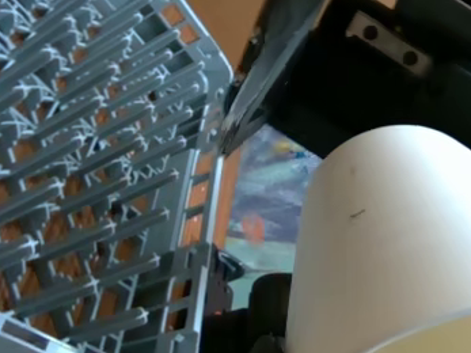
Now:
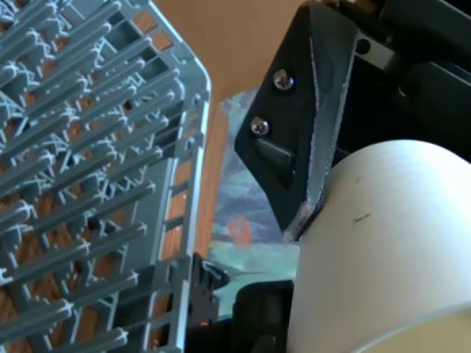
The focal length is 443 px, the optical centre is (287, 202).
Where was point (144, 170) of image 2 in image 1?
[166, 159]
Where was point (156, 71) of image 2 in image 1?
[182, 63]
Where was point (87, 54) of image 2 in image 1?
[117, 43]
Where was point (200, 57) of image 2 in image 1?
[224, 52]
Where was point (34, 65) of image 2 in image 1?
[67, 51]
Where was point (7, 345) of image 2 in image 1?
[31, 318]
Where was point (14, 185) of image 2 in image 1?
[44, 165]
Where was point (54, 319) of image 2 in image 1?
[79, 295]
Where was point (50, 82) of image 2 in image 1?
[81, 69]
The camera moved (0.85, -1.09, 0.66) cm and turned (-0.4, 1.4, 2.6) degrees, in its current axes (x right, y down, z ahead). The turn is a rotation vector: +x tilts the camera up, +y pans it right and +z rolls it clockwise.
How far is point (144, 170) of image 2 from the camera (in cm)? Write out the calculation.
In image 1: (166, 159)
Lens distortion: small
Without the rotation = (166, 159) rotated by (0.4, -1.4, -2.6) degrees = (152, 161)
Disparity in y = 161 - 170 = -9 px, too small to triangulate
Depth by eye ≈ 53.2 cm
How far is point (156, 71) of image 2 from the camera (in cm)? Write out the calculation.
In image 1: (182, 63)
Lens distortion: small
Without the rotation = (182, 63) rotated by (0.4, -1.4, -2.6) degrees = (164, 64)
Disparity in x = 164 - 156 = 8 px, too small to triangulate
Depth by eye ≈ 61.9 cm
